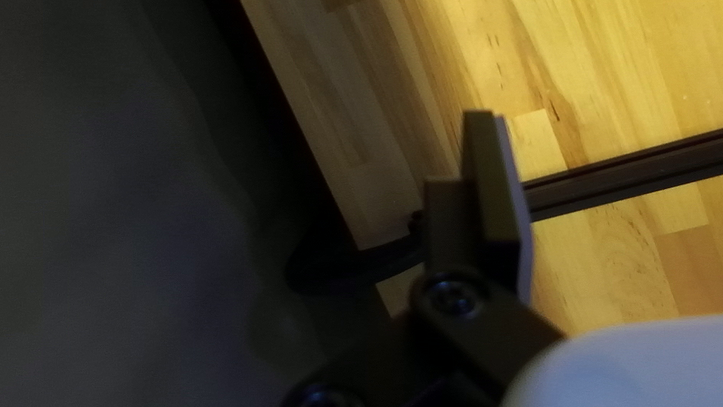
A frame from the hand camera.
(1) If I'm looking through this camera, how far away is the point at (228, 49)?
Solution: 686 mm
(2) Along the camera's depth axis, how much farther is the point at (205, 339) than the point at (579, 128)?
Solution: 75 mm
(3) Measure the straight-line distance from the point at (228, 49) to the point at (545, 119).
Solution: 310 mm
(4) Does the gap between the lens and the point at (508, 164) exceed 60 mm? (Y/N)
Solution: Y
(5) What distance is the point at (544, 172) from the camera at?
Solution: 503 mm
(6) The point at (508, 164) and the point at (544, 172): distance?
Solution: 392 mm
